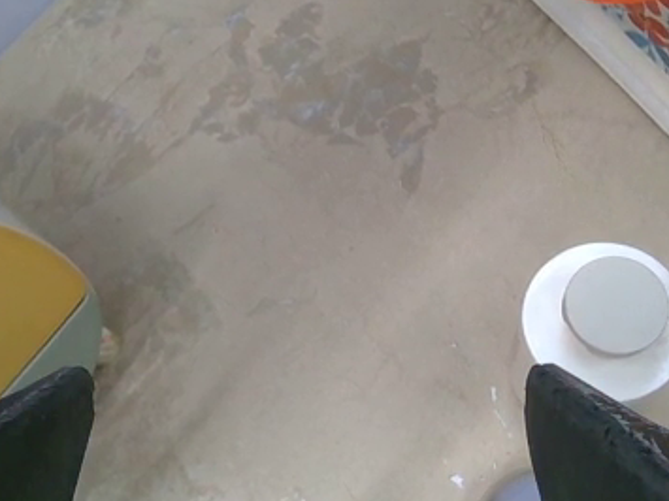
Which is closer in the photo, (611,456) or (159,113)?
(611,456)

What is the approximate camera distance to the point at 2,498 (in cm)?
11.0

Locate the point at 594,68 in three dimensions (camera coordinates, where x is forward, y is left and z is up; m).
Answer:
(0.484, -0.173, 0.121)

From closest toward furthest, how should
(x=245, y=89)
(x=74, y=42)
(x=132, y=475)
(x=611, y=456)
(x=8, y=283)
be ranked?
(x=611, y=456) → (x=8, y=283) → (x=132, y=475) → (x=245, y=89) → (x=74, y=42)

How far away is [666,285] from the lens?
0.989 ft

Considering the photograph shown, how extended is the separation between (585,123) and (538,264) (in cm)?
10.2

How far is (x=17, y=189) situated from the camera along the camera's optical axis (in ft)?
1.773

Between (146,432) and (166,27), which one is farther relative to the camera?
(166,27)

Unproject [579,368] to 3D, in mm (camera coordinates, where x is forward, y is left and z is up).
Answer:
(296, -100, -48)

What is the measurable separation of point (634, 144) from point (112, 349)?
14.15 inches

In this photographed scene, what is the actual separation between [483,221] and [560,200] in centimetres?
5.0

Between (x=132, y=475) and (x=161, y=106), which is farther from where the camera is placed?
(x=161, y=106)

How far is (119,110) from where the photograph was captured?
21.52 inches

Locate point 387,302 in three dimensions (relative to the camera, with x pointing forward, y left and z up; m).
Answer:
(0.459, -0.033, -0.033)

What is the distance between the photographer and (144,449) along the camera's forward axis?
0.457 meters

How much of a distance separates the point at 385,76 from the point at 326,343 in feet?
0.631

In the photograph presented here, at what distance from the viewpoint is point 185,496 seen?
443mm

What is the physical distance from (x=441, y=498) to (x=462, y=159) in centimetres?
21.3

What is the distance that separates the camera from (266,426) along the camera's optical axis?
44.7cm

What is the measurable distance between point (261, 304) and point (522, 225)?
17.4cm

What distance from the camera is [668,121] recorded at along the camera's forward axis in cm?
46.3

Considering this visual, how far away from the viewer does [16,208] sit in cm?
53.5

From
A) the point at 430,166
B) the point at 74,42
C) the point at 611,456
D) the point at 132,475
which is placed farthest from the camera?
the point at 74,42
